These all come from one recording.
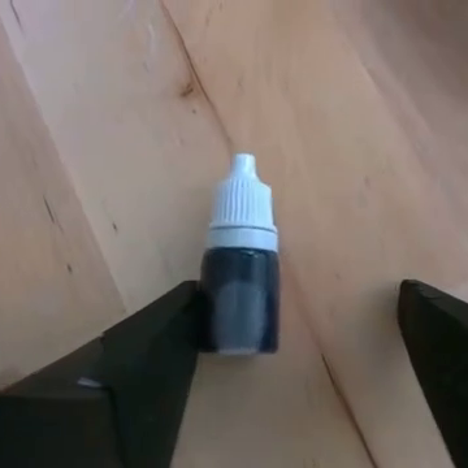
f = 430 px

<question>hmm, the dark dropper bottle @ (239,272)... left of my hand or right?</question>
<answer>left</answer>
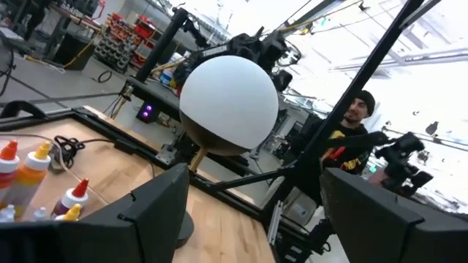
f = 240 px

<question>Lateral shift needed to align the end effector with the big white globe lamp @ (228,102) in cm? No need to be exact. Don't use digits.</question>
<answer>left: three centimetres</answer>
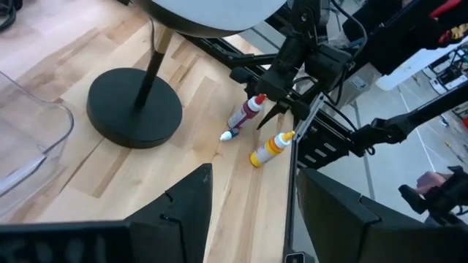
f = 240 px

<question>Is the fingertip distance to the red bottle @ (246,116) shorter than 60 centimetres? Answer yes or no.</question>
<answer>yes</answer>
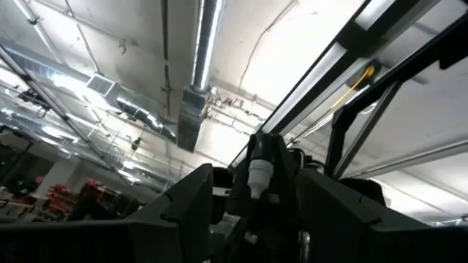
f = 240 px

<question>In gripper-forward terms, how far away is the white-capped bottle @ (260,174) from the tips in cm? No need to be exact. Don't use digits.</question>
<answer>five centimetres</answer>
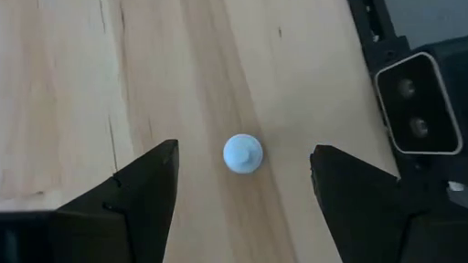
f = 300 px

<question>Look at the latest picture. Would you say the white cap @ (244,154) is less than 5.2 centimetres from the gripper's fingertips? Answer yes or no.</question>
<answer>yes</answer>
